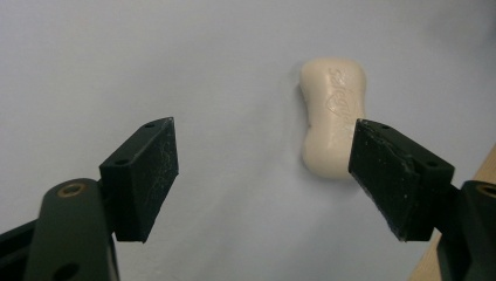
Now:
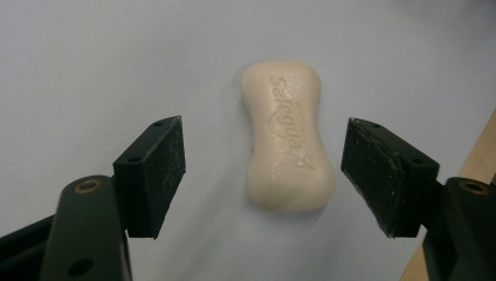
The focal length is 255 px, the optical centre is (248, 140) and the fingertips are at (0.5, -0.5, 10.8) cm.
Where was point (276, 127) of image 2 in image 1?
[332, 106]
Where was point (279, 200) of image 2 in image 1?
[332, 164]
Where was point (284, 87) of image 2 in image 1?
[340, 77]
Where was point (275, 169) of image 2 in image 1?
[332, 138]
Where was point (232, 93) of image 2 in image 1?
[288, 82]
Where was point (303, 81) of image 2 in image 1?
[355, 74]
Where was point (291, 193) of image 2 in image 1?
[344, 159]
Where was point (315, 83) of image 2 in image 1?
[364, 77]
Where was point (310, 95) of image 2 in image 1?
[360, 86]
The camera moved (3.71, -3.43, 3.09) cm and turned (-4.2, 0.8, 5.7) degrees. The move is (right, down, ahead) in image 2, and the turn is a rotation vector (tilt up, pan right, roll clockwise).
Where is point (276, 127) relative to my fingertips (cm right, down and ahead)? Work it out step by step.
Match in image 1: (332, 106)
Lens distortion: small
With the camera's turn undone = (332, 106) rotated by (4.2, -0.8, -5.7) degrees = (324, 79)
Shift in x = 324 - 276 = 48 px
Pixels from centre = 324 - 248 = 76 px
Depth = (focal length * move right - pixels from centre * move ahead) / shift = (255 * 3.71 - 76 * 3.09) / 48 = (946.05 - 234.84) / 48 = 711.21 / 48 = 14.8 cm
Right of the camera = (x - centre x) * depth / focal length = (276 - 248) * 14.8 / 255 = 1.6 cm
Down from the camera = (y - centre y) * depth / focal length = (127 - 140) * 14.8 / 255 = -0.8 cm
Offset = (right, down, depth) - fingertips = (1.6, -0.8, 14.8) - (0.5, -0.5, 10.8) = (1.1, -0.3, 4.0) cm
Is that point where the fingertips would close? no
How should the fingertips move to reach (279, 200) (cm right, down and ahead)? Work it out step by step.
Match in image 1: (332, 164)
Lens distortion: small
With the camera's turn undone = (332, 164) rotated by (4.2, -0.8, -5.7) degrees = (329, 137)
Shift in y = 137 - 200 = -63 px
Pixels from centre = 137 - 140 = -3 px
Depth = (focal length * move down - pixels from centre * move ahead) / shift = (255 * (-3.43) - (-3) * 3.09) / (-63) = (-874.65 - (-9.27)) / (-63) = -865.38 / (-63) = 13.7 cm
Right of the camera = (x - centre x) * depth / focal length = (279 - 248) * 13.7 / 255 = 1.7 cm
Down from the camera = (y - centre y) * depth / focal length = (200 - 140) * 13.7 / 255 = 3.2 cm
Offset = (right, down, depth) - fingertips = (1.7, 3.2, 13.7) - (0.5, -0.5, 10.8) = (1.2, 3.7, 2.9) cm
Is that point where the fingertips would close? no
